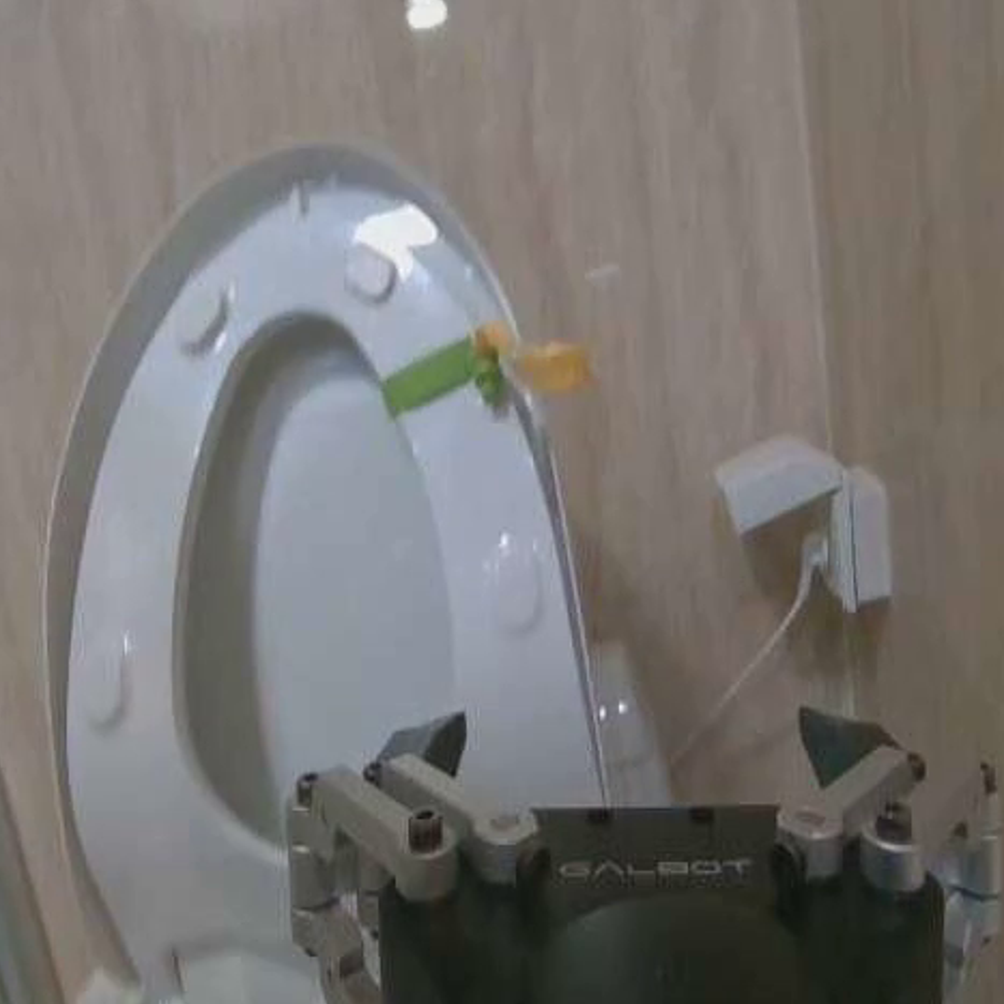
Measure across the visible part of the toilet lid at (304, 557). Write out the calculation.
Physical size ≈ 36.3 cm
Endpoints: (48, 598), (560, 518)
Size in pixels = √((560 - 48)² + (598 - 518)²) = 518 px
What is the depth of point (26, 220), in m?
0.808
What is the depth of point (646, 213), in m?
0.792
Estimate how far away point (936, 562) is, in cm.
61.9
